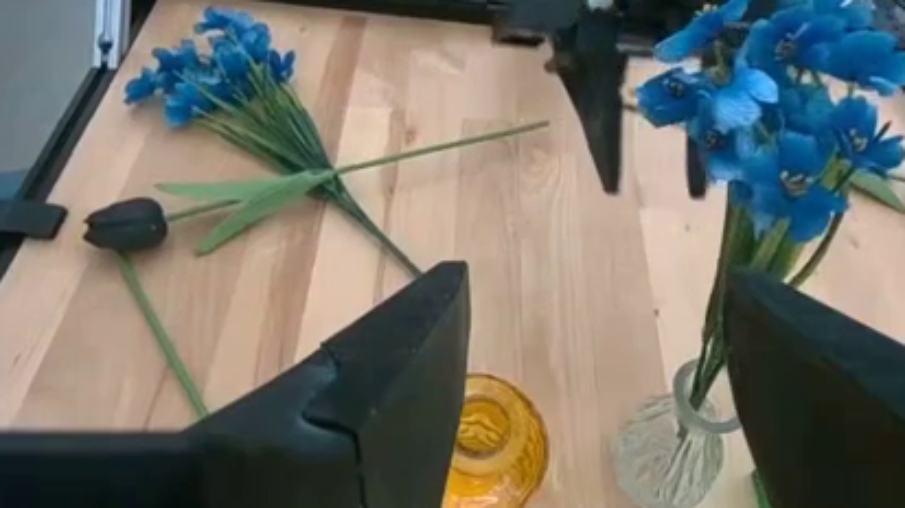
the yellow vase sideways correction ... 0.025 m left
the stem near (128, 268) sideways correction ... 0.271 m left
wrist image vertical delta from the gripper axis to the yellow vase ... 0.180 m down
